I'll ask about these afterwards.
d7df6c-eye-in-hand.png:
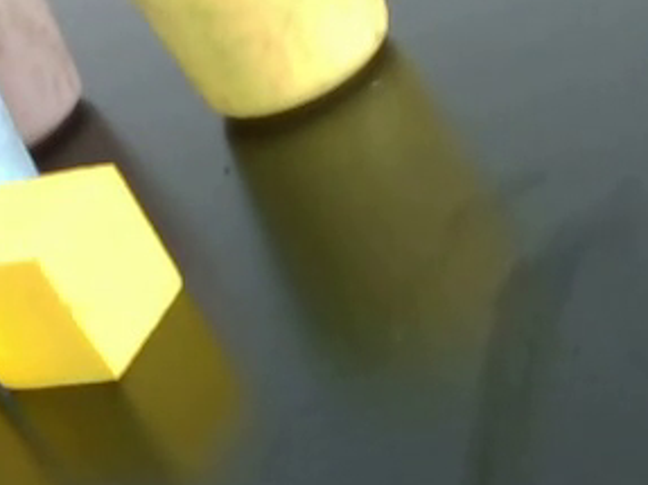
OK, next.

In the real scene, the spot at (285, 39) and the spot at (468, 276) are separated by thirteen centimetres, point to point.
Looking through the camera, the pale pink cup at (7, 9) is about forty-five centimetres away.
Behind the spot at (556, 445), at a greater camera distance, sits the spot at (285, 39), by sixteen centimetres.
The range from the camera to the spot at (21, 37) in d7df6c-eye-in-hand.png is forty-five centimetres.
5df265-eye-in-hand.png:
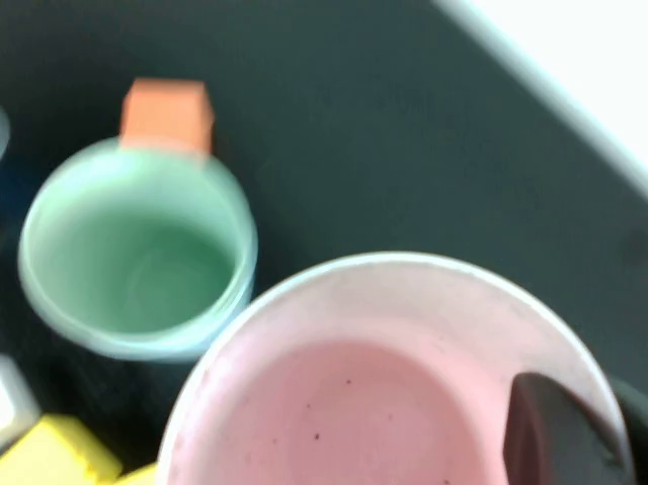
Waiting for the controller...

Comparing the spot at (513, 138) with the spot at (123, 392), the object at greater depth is the spot at (513, 138).
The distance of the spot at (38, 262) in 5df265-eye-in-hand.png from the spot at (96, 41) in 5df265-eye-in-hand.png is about eighteen centimetres.
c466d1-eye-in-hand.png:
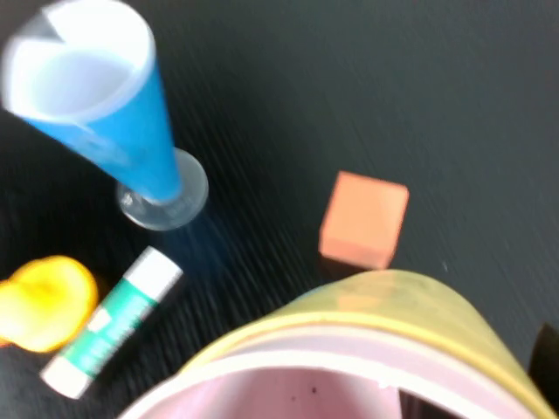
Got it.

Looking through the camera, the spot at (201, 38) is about thirty-four centimetres away.
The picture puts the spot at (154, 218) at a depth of thirty centimetres.
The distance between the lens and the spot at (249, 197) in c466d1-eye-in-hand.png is thirty centimetres.
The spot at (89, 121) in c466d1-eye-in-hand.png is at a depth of nineteen centimetres.
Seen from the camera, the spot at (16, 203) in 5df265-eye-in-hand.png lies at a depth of thirty-two centimetres.
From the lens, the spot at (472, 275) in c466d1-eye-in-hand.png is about twenty-eight centimetres away.
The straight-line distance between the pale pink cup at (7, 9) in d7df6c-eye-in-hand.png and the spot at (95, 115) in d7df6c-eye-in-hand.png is four centimetres.
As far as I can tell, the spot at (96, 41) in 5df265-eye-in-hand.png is thirty-six centimetres from the camera.
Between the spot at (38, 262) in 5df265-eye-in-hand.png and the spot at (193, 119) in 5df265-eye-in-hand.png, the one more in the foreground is the spot at (38, 262) in 5df265-eye-in-hand.png.
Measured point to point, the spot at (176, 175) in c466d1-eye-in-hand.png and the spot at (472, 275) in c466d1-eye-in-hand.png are seventeen centimetres apart.
